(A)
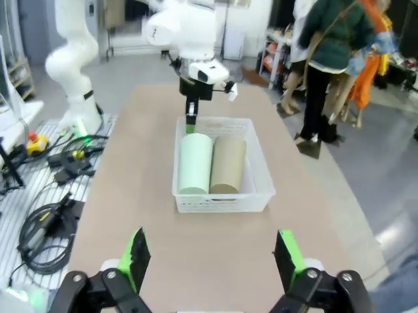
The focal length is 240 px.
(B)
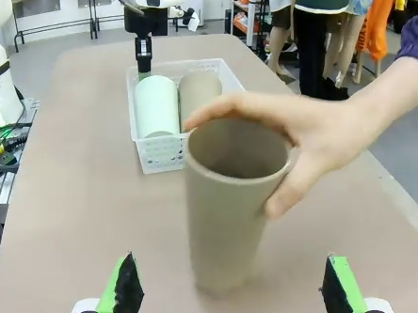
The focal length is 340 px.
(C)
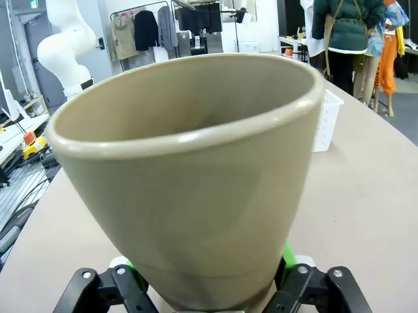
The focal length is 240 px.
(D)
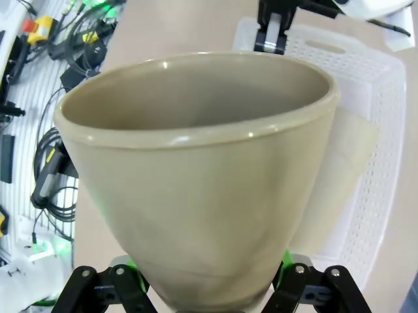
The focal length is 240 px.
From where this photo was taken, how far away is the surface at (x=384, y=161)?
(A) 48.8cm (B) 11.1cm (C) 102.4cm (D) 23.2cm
(D)
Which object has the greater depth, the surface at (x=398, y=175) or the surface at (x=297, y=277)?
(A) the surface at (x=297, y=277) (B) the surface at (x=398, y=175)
(B)
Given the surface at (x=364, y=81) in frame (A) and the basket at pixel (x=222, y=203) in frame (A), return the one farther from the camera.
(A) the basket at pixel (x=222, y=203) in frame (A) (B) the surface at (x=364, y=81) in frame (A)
(B)
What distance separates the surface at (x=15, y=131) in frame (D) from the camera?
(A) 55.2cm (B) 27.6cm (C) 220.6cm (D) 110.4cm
(A)
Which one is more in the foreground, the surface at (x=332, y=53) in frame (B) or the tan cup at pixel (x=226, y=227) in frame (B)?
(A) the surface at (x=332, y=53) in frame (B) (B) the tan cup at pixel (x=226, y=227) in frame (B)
(B)
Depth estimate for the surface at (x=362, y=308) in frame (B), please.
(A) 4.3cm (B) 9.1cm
(B)
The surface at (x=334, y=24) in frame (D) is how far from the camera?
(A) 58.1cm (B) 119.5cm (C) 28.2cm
(C)
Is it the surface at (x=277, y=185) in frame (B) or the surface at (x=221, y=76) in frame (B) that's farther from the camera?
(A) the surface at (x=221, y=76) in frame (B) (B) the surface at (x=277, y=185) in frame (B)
(A)
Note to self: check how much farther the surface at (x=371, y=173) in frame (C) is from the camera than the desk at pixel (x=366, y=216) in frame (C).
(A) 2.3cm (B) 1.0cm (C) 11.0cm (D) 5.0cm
(D)
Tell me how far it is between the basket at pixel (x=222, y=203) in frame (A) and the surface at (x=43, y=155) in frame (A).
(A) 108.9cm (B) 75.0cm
(B)
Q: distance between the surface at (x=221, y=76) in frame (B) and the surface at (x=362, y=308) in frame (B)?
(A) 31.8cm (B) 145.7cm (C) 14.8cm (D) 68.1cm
(D)
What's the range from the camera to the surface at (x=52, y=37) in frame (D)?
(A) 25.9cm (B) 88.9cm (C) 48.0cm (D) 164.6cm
(C)
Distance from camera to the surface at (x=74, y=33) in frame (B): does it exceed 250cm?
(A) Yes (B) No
(A)
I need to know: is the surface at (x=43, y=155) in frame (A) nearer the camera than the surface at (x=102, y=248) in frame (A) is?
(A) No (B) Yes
(A)
